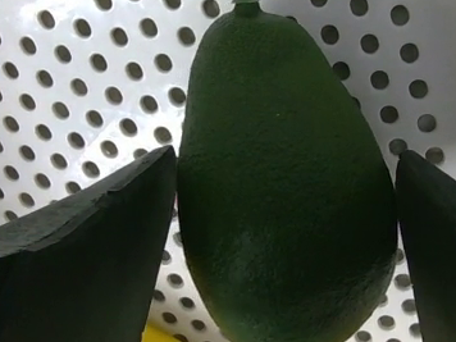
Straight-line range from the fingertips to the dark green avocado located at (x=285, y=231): four centimetres.
